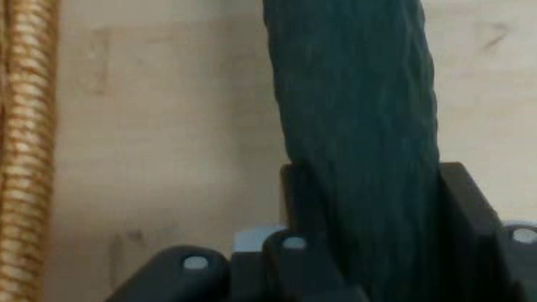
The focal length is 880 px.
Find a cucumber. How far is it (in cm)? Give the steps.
Pixel: (344, 12)
Endpoints: (273, 65), (427, 42)
Size in pixels = √((427 − 273)² + (65 − 42)²) = 156 px
Actual size ≈ 3.4 cm
Depth = focal length × actual size / size in pixels = 880 × 3.4 / 156 = 19.2 cm
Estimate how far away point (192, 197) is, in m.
0.273
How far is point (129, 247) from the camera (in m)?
0.270
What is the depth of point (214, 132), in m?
0.278
